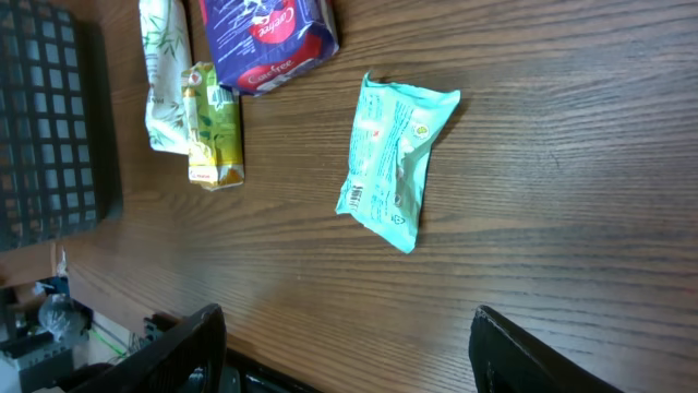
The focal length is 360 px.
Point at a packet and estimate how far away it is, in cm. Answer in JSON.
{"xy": [404, 112], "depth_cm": 25.2}
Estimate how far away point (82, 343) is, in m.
3.117
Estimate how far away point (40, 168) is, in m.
0.506
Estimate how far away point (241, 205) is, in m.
0.422
